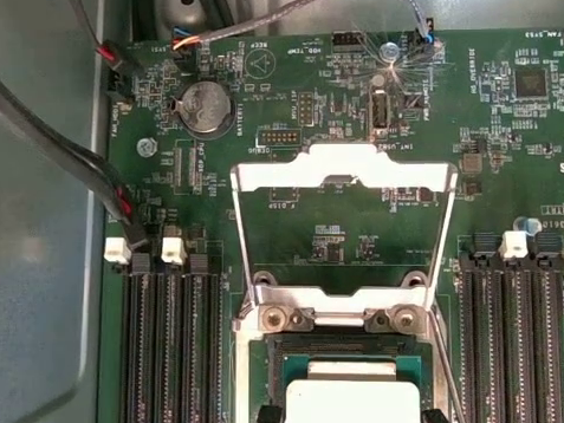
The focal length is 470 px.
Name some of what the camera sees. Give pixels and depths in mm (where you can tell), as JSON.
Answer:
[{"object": "cpu cover", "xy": [345, 167]}, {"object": "socket", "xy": [339, 345], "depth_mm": 154}]

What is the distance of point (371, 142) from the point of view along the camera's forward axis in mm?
176

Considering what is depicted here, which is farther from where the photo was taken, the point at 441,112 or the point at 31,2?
the point at 441,112

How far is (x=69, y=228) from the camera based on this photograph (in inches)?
6.39

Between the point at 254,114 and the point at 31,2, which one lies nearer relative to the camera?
the point at 31,2

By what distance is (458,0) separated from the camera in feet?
0.639

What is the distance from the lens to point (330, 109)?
0.178 m

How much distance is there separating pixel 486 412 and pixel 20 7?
0.655 feet

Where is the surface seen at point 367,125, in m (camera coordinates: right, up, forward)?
(0.032, 0.033, 0.177)

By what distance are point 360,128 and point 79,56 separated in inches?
4.15

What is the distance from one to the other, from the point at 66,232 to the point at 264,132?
79 millimetres

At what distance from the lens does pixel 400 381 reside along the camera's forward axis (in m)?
0.142

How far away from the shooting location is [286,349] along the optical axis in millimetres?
158

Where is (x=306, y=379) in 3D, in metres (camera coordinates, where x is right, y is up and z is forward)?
(0.007, -0.050, 0.140)

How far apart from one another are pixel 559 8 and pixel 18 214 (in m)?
0.218

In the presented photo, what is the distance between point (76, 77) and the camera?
0.166 m

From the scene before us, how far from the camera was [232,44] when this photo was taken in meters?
0.185
